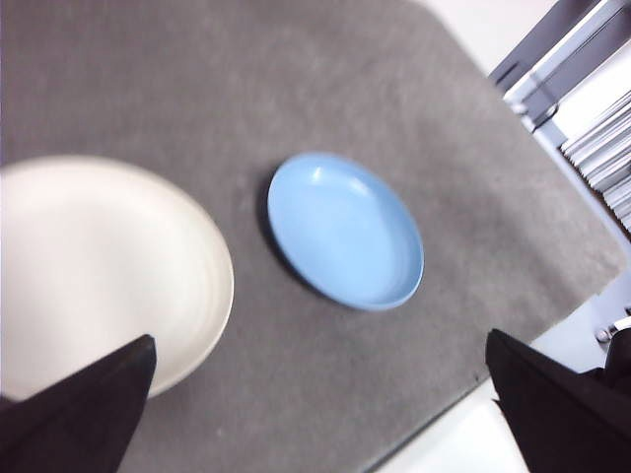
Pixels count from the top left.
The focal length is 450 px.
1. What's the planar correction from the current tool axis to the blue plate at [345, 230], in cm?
right: 2.5 cm, down: 10.1 cm
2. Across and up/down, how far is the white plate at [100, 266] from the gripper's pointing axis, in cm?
left: 17.6 cm, down: 7.4 cm
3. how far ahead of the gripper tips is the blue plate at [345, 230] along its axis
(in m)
roughly 0.377 m
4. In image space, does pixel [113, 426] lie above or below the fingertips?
below
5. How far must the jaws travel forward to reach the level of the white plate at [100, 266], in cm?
roughly 21.7 cm
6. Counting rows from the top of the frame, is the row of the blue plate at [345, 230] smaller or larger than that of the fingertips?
smaller
